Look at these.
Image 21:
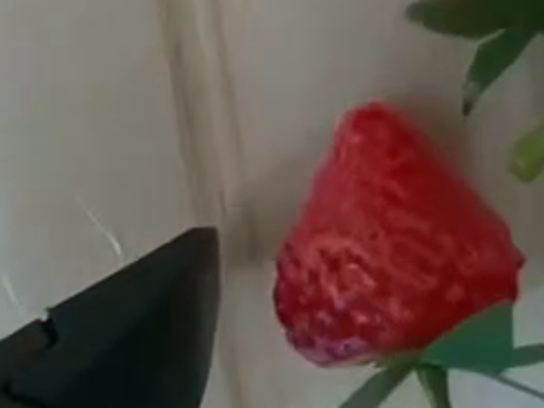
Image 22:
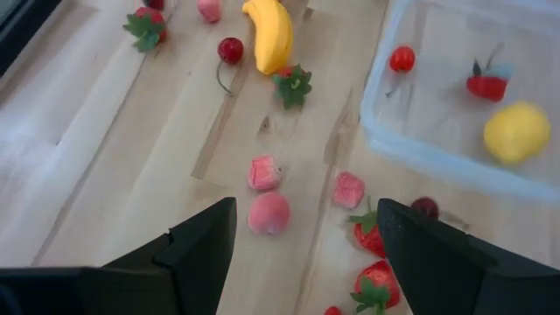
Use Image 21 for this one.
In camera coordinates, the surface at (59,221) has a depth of 12 centimetres.
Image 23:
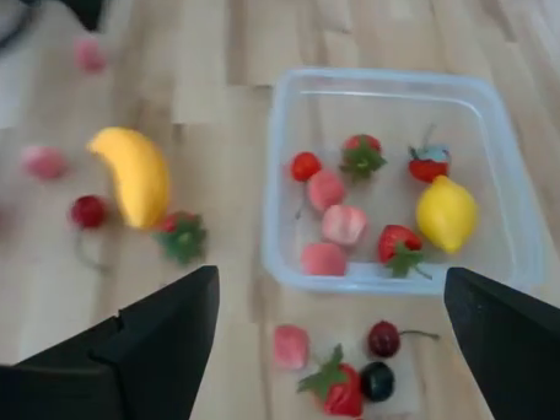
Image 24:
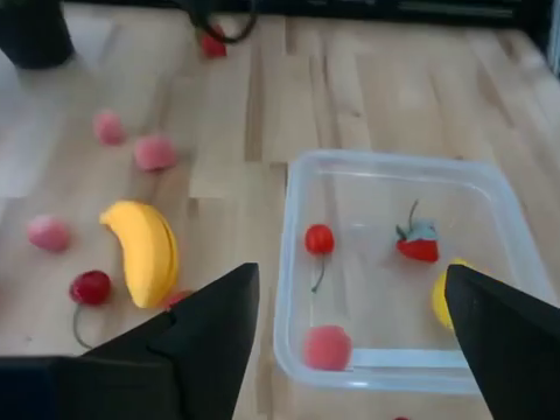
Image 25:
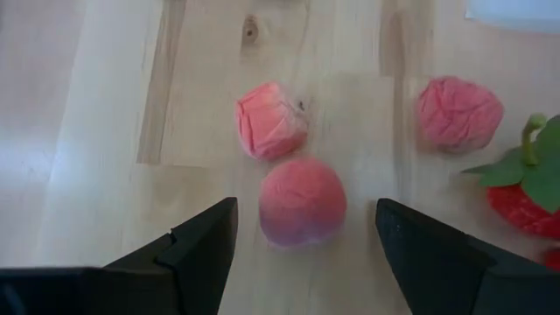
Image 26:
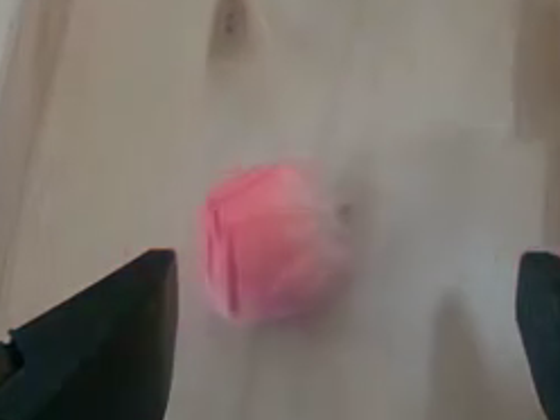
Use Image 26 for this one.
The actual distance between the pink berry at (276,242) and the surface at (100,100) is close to 6 centimetres.
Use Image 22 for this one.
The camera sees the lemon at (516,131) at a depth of 22 centimetres.
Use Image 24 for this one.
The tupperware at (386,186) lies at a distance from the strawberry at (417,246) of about 8 centimetres.
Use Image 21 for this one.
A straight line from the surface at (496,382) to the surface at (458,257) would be 4 centimetres long.
